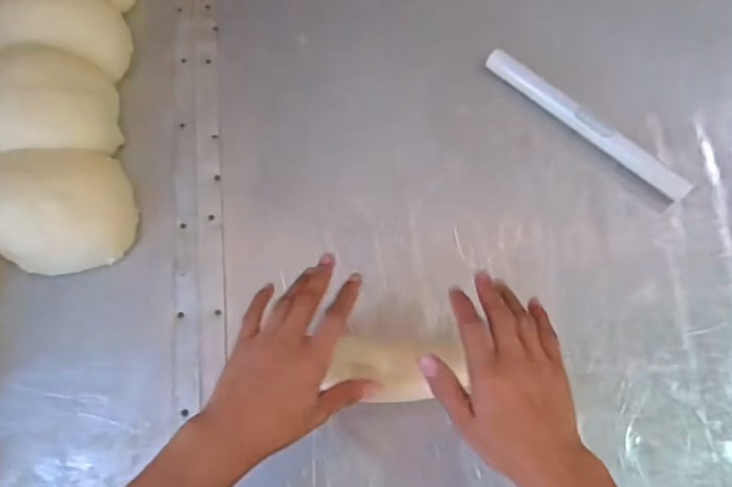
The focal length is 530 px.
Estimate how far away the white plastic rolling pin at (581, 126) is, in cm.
54.2
